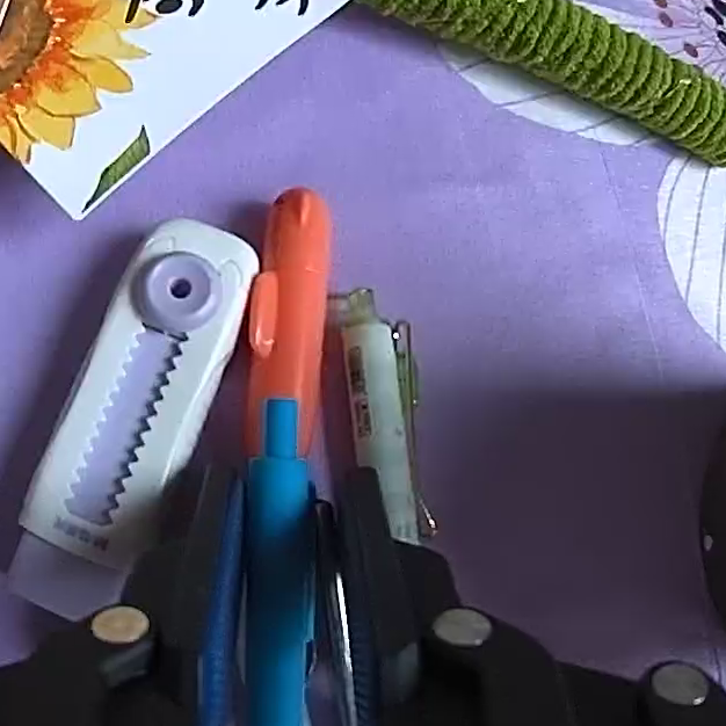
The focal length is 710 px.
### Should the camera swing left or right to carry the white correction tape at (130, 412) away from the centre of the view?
right

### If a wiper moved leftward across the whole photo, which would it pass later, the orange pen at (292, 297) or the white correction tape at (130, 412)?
the white correction tape

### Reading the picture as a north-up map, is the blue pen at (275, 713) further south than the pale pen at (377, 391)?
yes

